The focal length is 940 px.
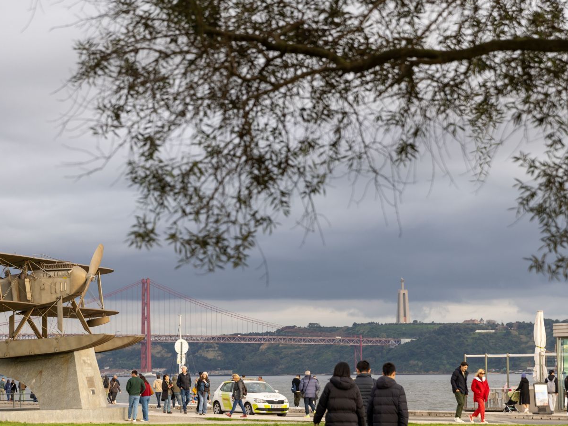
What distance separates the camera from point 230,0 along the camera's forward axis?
6.72 metres

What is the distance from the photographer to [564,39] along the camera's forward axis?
244 inches

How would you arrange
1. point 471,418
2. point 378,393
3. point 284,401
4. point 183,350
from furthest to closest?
point 183,350 → point 284,401 → point 471,418 → point 378,393

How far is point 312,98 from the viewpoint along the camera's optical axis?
7.32 m

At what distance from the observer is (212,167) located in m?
6.86

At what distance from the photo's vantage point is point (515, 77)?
25.1ft

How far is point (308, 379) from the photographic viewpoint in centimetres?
3145

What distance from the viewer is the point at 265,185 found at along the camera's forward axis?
7.08m

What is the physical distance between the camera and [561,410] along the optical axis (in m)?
33.4

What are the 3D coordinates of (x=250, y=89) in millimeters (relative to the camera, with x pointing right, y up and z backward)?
(-245, 909, -6920)

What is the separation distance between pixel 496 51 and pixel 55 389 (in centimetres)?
2408

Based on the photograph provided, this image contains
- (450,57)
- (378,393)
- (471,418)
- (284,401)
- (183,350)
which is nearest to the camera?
(450,57)

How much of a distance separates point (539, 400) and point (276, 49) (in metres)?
27.5

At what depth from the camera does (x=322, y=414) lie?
1164 centimetres

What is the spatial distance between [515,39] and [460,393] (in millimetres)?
20453

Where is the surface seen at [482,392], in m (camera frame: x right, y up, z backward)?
(5.23, -4.74, -25.35)

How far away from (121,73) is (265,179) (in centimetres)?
133

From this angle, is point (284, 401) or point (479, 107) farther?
point (284, 401)

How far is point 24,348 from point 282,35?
22659mm

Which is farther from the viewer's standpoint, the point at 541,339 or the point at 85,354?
the point at 541,339

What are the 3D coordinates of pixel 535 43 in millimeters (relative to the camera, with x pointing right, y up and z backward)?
(1579, 1066, -6053)

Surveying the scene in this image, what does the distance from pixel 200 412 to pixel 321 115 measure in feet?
88.7

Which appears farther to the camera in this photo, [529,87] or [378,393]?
[378,393]
